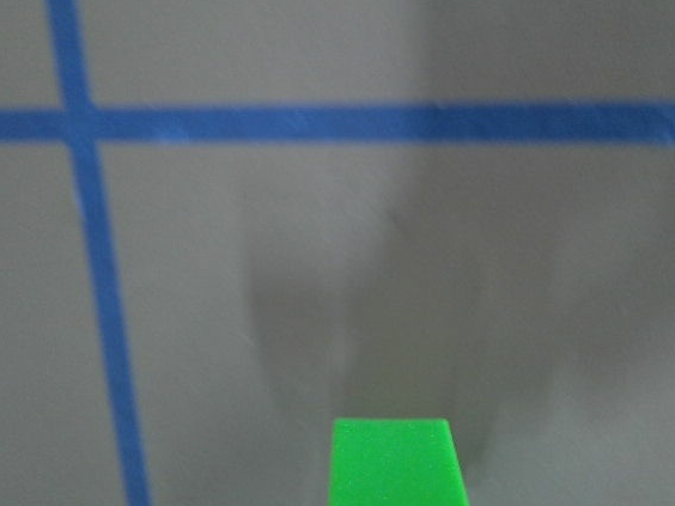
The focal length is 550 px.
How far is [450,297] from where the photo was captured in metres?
0.159

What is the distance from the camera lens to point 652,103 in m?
0.136

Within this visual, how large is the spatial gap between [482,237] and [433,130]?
0.032 m

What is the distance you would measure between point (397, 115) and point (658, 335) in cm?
9.4

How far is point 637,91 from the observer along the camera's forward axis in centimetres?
13.6

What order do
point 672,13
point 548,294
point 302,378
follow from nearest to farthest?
1. point 672,13
2. point 548,294
3. point 302,378

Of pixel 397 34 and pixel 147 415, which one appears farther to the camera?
pixel 147 415

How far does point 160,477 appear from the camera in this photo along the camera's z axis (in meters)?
0.196

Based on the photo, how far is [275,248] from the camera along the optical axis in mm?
165

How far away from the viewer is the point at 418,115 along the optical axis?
0.147 m

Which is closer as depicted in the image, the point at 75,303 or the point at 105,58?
the point at 105,58

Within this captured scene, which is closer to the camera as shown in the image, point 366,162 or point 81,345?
point 366,162

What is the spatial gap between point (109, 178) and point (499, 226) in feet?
0.381

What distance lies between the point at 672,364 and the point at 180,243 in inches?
5.76

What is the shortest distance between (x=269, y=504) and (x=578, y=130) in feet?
0.504

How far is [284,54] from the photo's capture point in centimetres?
15.0

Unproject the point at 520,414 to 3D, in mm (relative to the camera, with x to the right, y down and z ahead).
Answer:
(54, 48, 164)

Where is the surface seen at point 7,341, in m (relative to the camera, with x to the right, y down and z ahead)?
(-0.114, 0.031, 0.192)

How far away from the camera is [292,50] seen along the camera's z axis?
149mm

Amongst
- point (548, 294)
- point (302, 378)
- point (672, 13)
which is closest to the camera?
point (672, 13)

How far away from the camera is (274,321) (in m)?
0.172

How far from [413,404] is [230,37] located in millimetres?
119

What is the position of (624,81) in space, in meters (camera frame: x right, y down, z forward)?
(0.071, -0.042, 0.136)
